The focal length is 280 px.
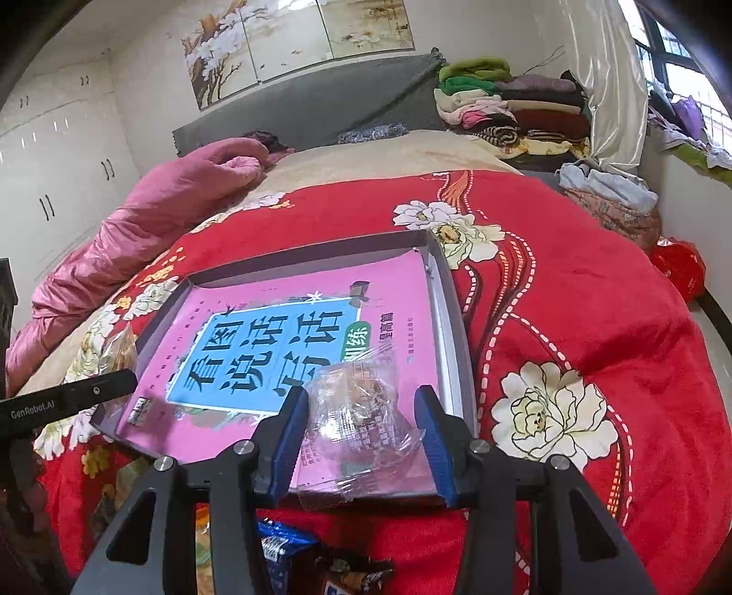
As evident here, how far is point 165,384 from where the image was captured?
21.3 cm

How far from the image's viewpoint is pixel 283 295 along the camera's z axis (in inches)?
10.71

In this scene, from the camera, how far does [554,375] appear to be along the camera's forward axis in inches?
6.01

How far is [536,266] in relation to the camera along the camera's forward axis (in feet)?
0.69

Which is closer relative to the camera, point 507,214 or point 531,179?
point 507,214

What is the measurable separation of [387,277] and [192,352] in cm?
20.3

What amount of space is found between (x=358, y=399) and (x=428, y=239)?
18.7 cm

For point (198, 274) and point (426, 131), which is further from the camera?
point (426, 131)

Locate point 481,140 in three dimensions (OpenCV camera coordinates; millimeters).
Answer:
(618, -936, 1147)

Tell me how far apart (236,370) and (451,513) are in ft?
0.60

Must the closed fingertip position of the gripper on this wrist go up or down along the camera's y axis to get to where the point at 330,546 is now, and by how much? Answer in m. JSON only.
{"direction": "down", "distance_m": 0.070}

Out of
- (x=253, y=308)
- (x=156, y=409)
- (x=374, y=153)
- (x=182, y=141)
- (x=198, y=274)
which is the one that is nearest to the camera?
(x=156, y=409)

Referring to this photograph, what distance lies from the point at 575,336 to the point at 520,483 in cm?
14.5

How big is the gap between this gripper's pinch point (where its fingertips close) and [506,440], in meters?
0.09

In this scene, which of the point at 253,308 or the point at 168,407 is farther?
the point at 253,308

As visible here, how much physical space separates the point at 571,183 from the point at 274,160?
1663 millimetres

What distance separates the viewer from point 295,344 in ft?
0.71

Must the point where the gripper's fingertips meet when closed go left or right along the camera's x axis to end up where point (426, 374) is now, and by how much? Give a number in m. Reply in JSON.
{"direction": "right", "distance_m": 0.038}

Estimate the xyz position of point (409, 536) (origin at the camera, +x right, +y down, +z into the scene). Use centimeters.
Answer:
(2.1, 9.8, 9.9)

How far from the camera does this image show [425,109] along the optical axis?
1.47m

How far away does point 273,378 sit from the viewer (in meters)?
0.19

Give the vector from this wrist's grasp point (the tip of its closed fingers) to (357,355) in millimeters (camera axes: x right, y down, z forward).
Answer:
(-5, -12, 65)

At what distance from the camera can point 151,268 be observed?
0.47 m

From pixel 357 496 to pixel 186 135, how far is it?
2.69m

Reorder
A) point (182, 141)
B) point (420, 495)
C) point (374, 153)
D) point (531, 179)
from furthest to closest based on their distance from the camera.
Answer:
point (182, 141), point (374, 153), point (531, 179), point (420, 495)

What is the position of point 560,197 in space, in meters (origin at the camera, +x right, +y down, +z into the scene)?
(0.315, -0.195, 0.333)

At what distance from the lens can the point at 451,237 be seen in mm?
286
